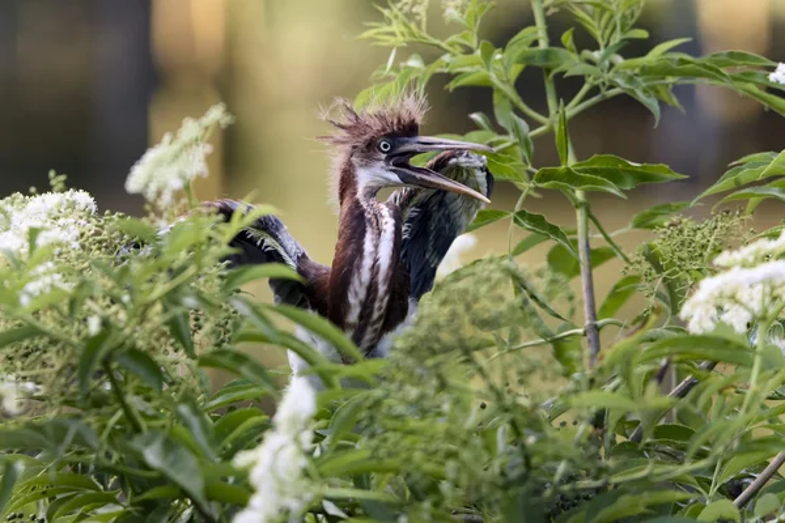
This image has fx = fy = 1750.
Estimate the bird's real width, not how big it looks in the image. About 0.23 m
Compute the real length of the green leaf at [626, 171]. About 0.08 m
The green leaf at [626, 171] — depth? About 1.23 m
